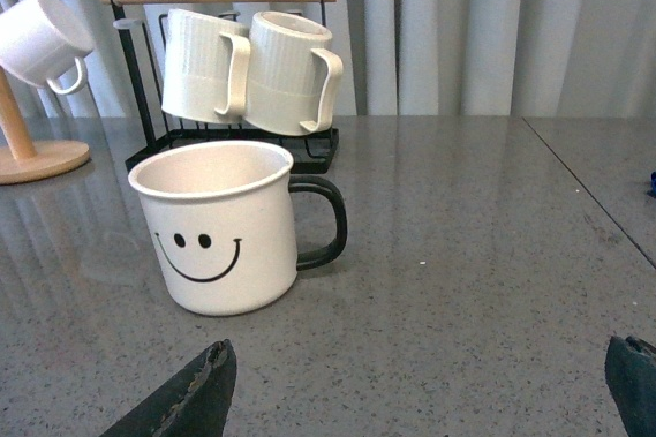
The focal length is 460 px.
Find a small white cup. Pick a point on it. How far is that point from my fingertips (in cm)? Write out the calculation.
Where the fingertips would meet: pixel (405, 349), depth ≈ 10.0 cm
Small white cup: pixel (205, 61), depth ≈ 43.3 cm
Ahead = object depth - fingertip depth = 43.3 - 10.0 = 33.3 cm
Right of the fingertips ≈ -16.3 cm
Down from the fingertips ≈ -19.8 cm
Distance = √(ahead² + right² + down²) = √(33.3² + (-16.3)² + (-19.8)²) = 42.0 cm
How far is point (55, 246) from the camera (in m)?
0.368
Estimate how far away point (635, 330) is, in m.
0.271
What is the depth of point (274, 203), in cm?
26.5
